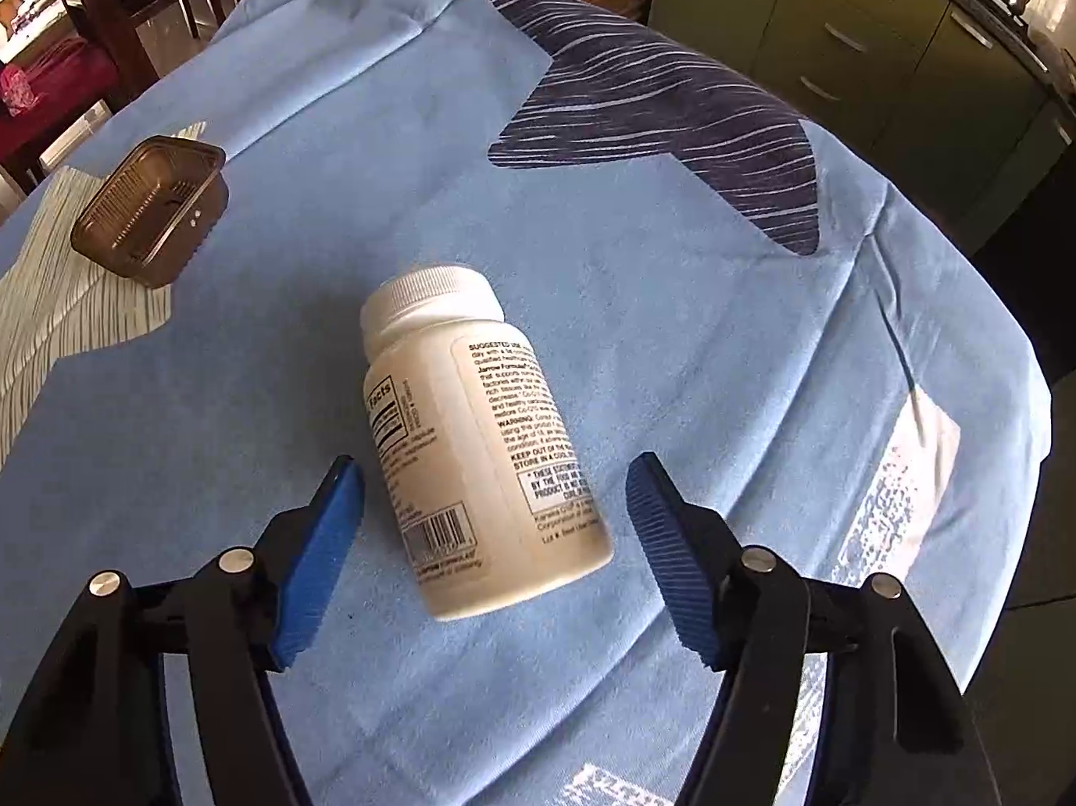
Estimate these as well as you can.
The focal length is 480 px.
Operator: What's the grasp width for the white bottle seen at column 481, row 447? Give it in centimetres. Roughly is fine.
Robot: 4 cm
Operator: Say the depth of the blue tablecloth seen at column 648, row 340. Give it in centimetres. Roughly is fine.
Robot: 16 cm
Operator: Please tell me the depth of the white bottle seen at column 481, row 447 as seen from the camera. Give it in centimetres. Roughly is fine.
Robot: 10 cm
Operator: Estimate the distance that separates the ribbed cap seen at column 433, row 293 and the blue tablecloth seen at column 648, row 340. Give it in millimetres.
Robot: 78 mm
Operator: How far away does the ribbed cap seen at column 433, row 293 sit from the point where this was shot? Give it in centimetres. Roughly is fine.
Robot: 12 cm
